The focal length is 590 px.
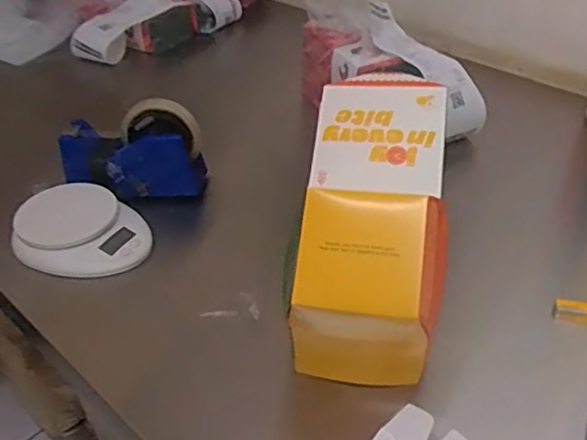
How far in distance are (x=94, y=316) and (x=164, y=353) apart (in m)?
0.139

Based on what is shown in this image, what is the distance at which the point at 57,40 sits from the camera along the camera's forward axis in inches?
45.44

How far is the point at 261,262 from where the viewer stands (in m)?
1.061

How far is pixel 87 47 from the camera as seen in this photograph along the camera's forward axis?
40.94 inches

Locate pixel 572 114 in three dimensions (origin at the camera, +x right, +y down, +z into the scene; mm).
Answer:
(427, -161, 905)

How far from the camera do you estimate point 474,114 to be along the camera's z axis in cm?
77.1

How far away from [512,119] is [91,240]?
64.2 cm

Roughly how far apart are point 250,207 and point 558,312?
1.997ft

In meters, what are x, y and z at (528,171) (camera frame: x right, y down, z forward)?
(0.347, -0.072, 0.871)

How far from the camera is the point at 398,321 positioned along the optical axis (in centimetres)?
41.3

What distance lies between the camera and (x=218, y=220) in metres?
1.033

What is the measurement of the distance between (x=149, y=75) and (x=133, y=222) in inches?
21.11

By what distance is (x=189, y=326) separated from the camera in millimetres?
1048

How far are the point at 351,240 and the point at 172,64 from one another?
0.804 metres

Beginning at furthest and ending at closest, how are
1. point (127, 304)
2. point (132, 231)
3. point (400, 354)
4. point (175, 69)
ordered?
point (175, 69) → point (127, 304) → point (132, 231) → point (400, 354)

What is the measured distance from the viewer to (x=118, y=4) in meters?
1.083

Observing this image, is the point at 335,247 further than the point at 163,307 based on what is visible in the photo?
No

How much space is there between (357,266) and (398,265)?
29mm

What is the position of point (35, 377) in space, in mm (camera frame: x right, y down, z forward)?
(-480, 293, 1097)

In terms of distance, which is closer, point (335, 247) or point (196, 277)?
point (335, 247)

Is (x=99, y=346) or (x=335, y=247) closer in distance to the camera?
(x=335, y=247)

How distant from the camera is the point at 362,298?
41.3 centimetres

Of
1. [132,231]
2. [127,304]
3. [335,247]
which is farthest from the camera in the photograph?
[127,304]
